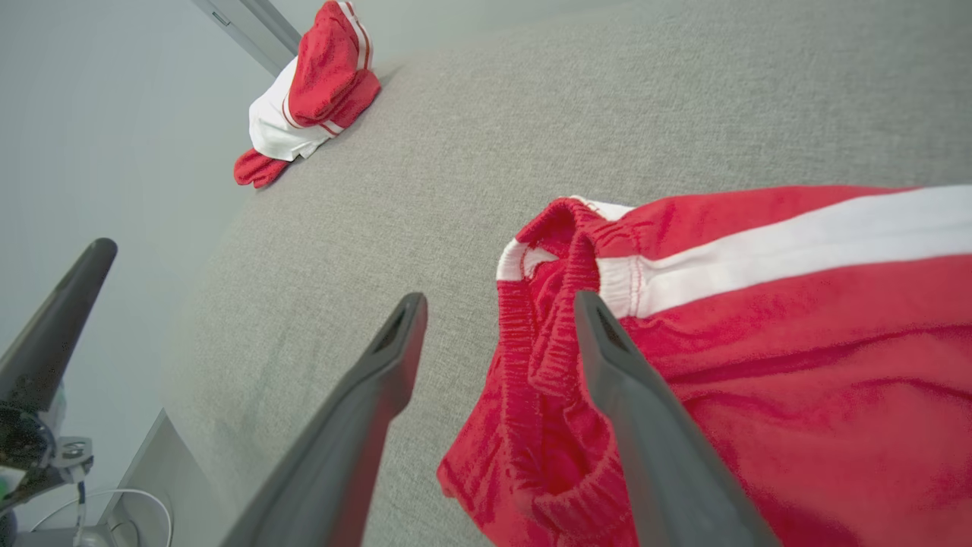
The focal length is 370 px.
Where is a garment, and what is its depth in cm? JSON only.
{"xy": [325, 88], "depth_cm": 36.9}
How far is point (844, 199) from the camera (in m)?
0.112
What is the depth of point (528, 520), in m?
0.134
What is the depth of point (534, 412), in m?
0.141
